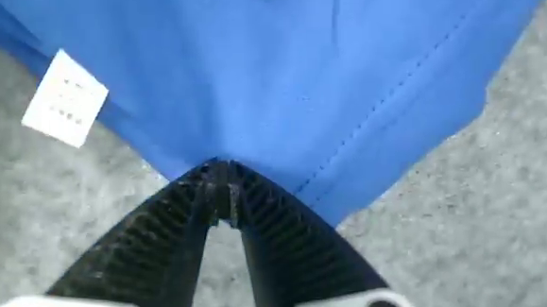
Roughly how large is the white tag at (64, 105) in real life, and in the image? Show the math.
Real size ≈ 2.4 cm
Edge pixels: (50, 135), (83, 68)
Apparent size = √((83 − 50)² + (135 − 68)²) = 75 px
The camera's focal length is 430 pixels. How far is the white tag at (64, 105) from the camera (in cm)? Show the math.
Depth = focal length × real size / apparent size = 430 × 2.4 / 75 = 13.8 cm
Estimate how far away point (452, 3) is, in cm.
13.0
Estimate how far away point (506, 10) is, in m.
0.132
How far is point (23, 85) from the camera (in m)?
0.135
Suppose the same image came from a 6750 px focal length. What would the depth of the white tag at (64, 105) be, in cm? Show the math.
Depth = focal length × real size / apparent size = 6750 × 2.4 / 75 = 216.0 cm
